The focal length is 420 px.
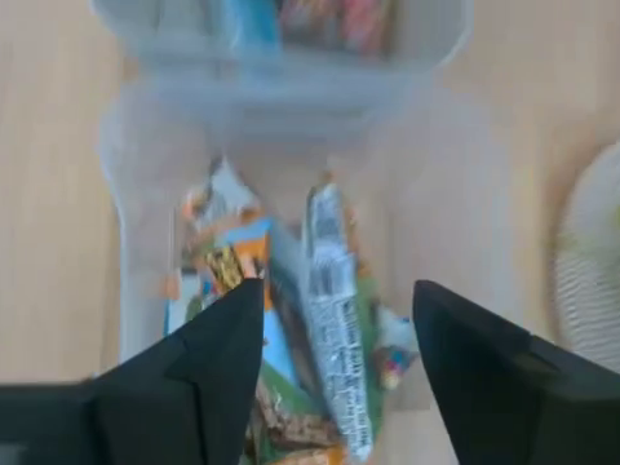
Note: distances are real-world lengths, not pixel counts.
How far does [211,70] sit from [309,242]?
0.11 m

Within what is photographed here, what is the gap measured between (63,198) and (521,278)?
0.778 ft

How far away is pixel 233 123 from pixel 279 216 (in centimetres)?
5.4

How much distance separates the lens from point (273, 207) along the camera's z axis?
21.3cm

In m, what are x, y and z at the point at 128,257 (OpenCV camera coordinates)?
(-0.087, 0.012, 0.200)

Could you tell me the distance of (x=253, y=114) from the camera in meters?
0.22

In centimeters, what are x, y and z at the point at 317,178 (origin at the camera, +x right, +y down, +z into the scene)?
(0.4, -2.8, 21.8)

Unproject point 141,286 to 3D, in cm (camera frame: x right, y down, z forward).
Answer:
(-8.0, 2.6, 19.9)

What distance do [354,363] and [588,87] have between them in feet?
0.71

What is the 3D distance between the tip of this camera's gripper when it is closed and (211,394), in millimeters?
57

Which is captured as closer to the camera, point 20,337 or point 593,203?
point 20,337

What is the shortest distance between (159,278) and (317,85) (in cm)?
12.6

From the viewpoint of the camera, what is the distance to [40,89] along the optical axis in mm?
206

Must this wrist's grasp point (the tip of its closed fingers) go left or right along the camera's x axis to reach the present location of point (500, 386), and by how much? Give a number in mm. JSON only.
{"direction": "right", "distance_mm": 21}

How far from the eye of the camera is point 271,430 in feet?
0.54

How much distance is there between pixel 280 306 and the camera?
170 mm

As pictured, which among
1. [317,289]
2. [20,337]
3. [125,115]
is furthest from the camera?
[125,115]

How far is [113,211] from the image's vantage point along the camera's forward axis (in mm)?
203

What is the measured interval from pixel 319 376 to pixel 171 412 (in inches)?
5.15

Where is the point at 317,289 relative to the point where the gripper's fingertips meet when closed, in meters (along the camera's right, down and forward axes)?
(-0.007, 0.004, 0.057)

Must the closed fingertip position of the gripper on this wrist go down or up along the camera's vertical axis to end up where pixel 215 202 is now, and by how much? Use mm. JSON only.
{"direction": "up", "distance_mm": 31}

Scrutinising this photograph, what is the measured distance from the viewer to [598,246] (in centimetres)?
22.5

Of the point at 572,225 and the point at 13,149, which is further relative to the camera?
the point at 572,225

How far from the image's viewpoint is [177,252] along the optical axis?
0.20 m

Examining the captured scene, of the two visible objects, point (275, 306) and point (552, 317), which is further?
point (552, 317)

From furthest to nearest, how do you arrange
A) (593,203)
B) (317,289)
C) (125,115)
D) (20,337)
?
1. (593,203)
2. (125,115)
3. (20,337)
4. (317,289)

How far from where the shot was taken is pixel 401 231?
0.724 ft
